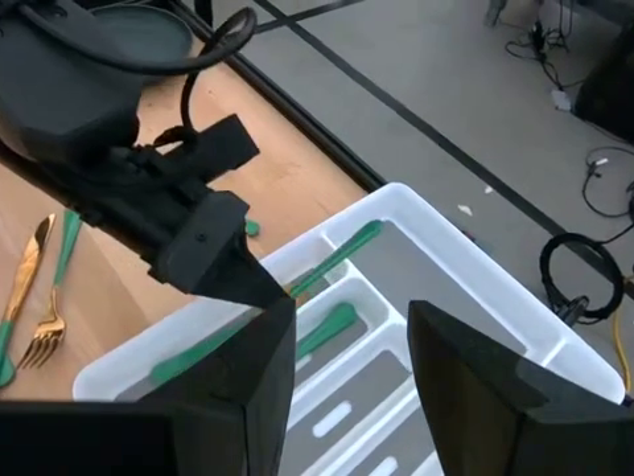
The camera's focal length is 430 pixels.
In this image, the depth of the spot at pixel [27, 280] is roughly 0.42 m.
The spot at pixel [595, 64] has a depth from the camera of 2.43 m.
The spot at pixel [609, 163] appears at a camera distance of 1.97 m.
By my estimate, the spot at pixel [629, 216] is 1.79 m from the camera.
Of the spot at pixel [559, 132] and the spot at pixel [382, 288], the lower depth value goes to the spot at pixel [382, 288].
Relative to the camera, the spot at pixel [410, 200] sits at a depth of 0.49 m.
